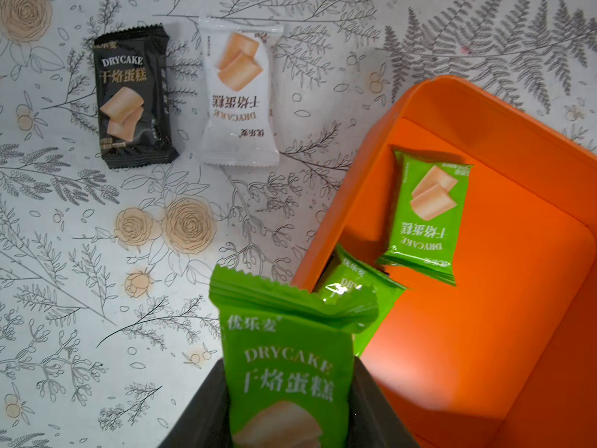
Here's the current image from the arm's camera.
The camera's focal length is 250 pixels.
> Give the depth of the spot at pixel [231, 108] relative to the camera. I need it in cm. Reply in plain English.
I'd estimate 16.4 centimeters.
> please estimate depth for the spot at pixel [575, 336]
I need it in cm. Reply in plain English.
Its depth is about 18.2 centimeters.
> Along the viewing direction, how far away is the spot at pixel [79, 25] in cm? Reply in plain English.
The spot at pixel [79, 25] sits about 17.0 centimeters away.
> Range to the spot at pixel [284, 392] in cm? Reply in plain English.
The depth is 7.3 centimeters.
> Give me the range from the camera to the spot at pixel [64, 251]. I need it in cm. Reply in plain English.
The depth is 17.5 centimeters.
